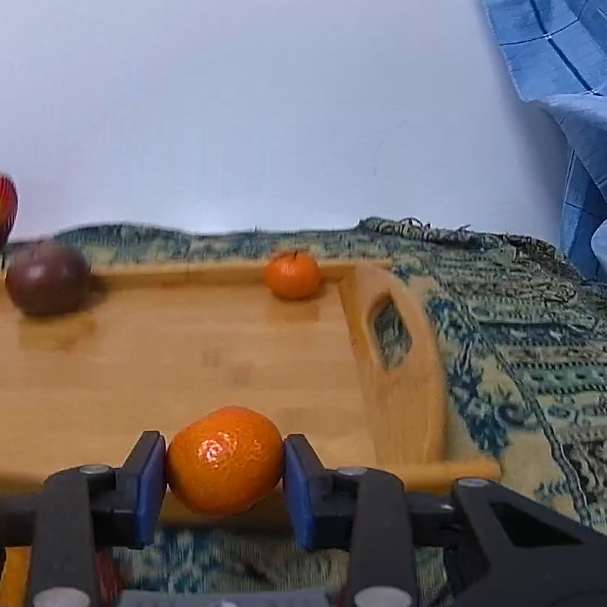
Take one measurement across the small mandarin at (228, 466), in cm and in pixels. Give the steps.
Physical size ≈ 2.6 cm
Edges: (202, 418), (251, 508)
Size in the image = √((251 − 202)² + (508 − 418)²) = 102 px
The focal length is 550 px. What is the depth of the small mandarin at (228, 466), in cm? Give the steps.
Depth = focal length × physical size / size in the image = 550 × 2.6 / 102 = 14.0 cm
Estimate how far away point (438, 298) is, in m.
0.400
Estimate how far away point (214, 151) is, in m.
0.742
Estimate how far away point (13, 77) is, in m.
0.733
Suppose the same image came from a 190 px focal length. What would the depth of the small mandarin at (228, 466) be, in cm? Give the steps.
Depth = focal length × physical size / size in the image = 190 × 2.6 / 102 = 4.8 cm
